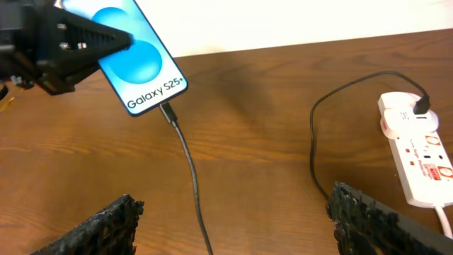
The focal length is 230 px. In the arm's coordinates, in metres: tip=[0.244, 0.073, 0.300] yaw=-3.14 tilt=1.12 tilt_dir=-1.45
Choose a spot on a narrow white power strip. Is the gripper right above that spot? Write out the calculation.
Narrow white power strip: pixel (423, 165)
Going straight down, the gripper lands: below the picture
Offset right in the picture ≈ 0.242 m
Offset up in the picture ≈ 0.142 m
Picture right, in the arm's axes = (cos(yaw), sin(yaw)) = (cos(-3.14), sin(-3.14)) = (-1.000, -0.002)
Picture up, in the arm's axes = (-sin(yaw), cos(yaw)) = (0.002, -1.000)
Move = offset right * picture right + offset up * picture up = 0.242 * (-1.000, -0.002) + 0.142 * (0.002, -1.000) = (-0.242, -0.142) m
Goal = tip + move = (0.244, 0.073) + (-0.242, -0.142) = (0.002, -0.069) m
Length of the move = sqrt((-0.242)^2 + (-0.142)^2) = 0.281 m
Lined up (within 0.02 m)? 0.281 >= 0.02, so no
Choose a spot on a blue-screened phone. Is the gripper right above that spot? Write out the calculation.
Blue-screened phone: pixel (145, 76)
Going straight down, the gripper lands: below the picture
Offset right in the picture ≈ -0.100 m
Offset up in the picture ≈ 0.165 m
Picture right, in the arm's axes = (cos(yaw), sin(yaw)) = (cos(-3.14), sin(-3.14)) = (-1.000, -0.002)
Picture up, in the arm's axes = (-sin(yaw), cos(yaw)) = (0.002, -1.000)
Move = offset right * picture right + offset up * picture up = -0.100 * (-1.000, -0.002) + 0.165 * (0.002, -1.000) = (0.100, -0.165) m
Goal = tip + move = (0.244, 0.073) + (0.100, -0.165) = (0.344, -0.092) m
Length of the move = sqrt(0.100^2 + (-0.165)^2) = 0.193 m
Lined up (within 0.02 m)? 0.193 >= 0.02, so no
